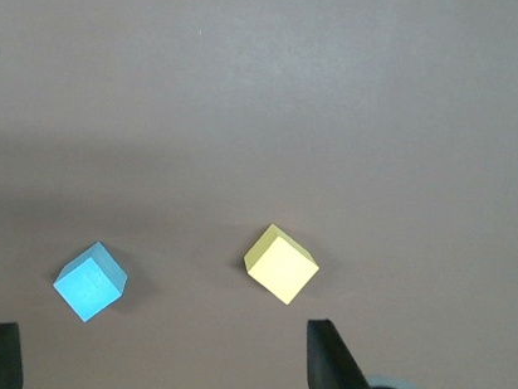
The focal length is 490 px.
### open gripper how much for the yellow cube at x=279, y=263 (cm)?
7.9

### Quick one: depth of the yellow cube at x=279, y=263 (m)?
0.573

